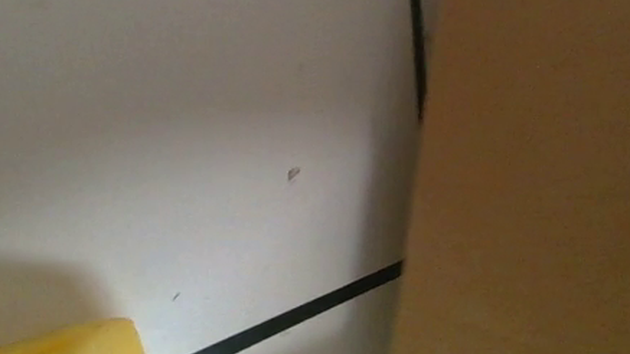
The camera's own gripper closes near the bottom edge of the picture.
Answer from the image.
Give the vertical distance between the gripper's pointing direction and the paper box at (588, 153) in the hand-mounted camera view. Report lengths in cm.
2.8cm up
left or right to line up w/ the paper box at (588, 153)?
Right
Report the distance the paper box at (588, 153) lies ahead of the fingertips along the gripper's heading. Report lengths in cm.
1.5cm
